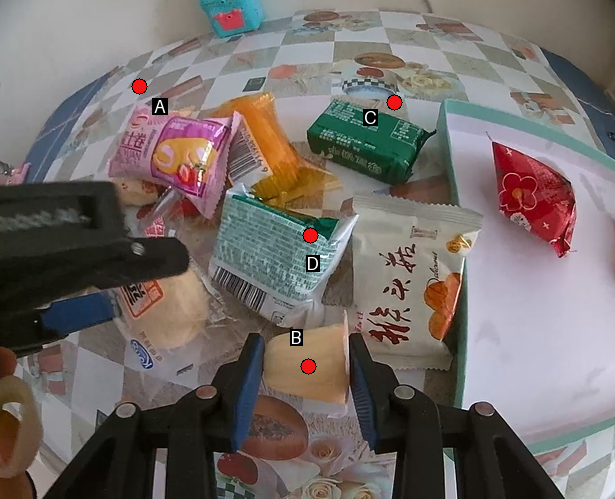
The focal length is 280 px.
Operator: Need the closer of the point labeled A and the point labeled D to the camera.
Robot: the point labeled D
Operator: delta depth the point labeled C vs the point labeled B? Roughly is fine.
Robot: 10 cm
